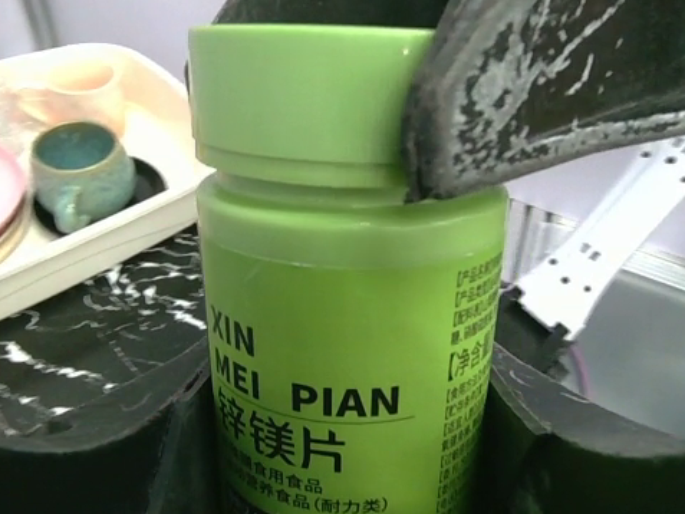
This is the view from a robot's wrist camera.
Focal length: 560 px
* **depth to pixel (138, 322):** 0.58 m
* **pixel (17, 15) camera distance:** 0.82 m
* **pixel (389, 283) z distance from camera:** 0.07 m
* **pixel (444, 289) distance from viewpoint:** 0.08 m
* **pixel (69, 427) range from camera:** 0.08 m
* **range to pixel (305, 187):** 0.07 m
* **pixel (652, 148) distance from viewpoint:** 0.43 m
